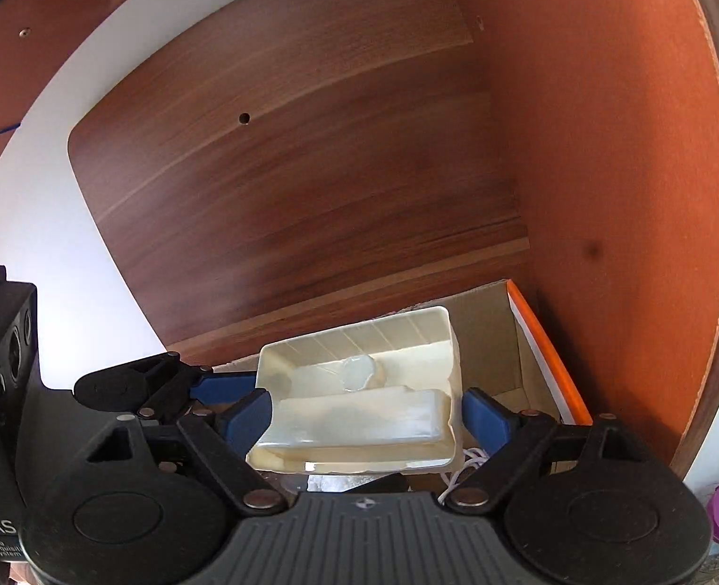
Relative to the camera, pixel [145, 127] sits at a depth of 23.2 cm.
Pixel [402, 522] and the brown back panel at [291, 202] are 23.9 cm apart.
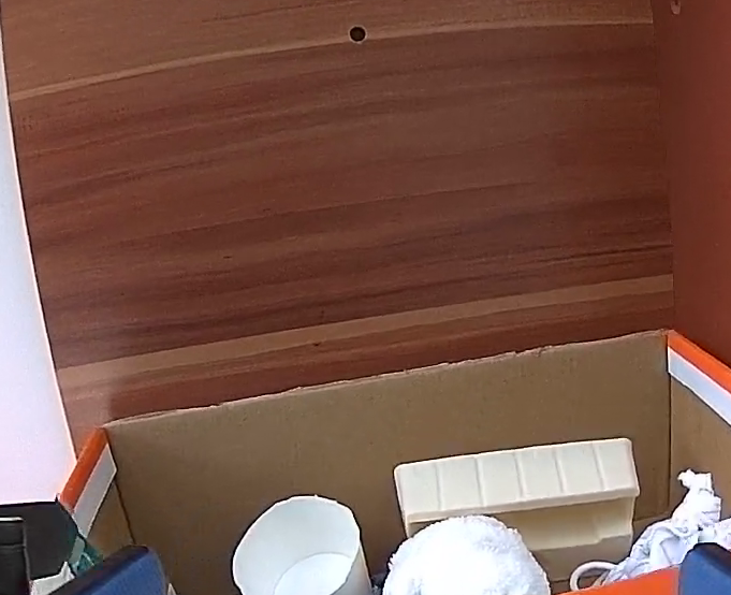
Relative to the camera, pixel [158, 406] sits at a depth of 39.7 cm.
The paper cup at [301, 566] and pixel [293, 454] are 5.7 cm apart.
